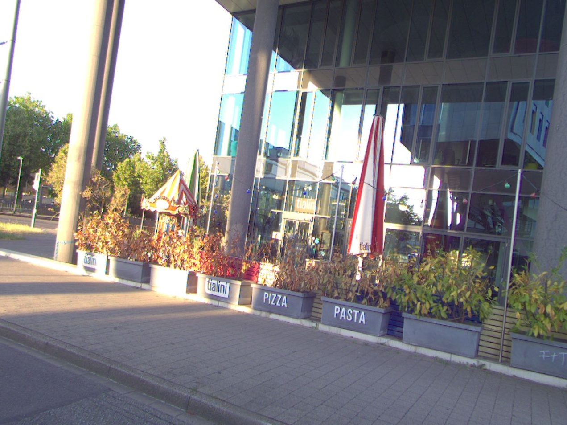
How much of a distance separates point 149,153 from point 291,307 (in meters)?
26.4

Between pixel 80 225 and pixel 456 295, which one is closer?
pixel 456 295

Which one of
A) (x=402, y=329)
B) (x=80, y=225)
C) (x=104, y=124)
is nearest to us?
(x=402, y=329)

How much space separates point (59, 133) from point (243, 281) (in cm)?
7134

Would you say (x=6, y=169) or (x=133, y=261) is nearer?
(x=133, y=261)

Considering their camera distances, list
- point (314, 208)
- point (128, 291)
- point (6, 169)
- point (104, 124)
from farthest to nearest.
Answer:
1. point (6, 169)
2. point (314, 208)
3. point (104, 124)
4. point (128, 291)

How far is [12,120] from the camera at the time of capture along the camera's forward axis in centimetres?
5775

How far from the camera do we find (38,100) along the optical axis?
2736 inches

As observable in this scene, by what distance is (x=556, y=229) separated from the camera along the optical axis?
732 centimetres

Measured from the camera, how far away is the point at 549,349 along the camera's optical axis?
5.34m

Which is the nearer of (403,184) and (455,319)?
(455,319)

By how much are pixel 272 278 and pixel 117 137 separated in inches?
2866

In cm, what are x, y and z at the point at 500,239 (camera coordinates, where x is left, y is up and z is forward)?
(-668, -80, 1359)

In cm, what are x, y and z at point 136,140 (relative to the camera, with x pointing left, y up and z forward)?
(2596, 1204, 7800)

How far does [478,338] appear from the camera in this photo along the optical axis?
226 inches

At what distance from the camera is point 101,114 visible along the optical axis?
45.0 feet

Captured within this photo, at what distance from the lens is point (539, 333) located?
5.28 m

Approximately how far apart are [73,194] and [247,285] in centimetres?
625

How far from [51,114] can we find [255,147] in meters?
69.9

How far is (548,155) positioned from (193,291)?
679 cm

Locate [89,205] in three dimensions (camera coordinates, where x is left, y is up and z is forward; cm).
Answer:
(533, 17, 1205)

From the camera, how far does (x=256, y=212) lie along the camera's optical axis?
18172 millimetres

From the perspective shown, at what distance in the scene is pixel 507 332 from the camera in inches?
226
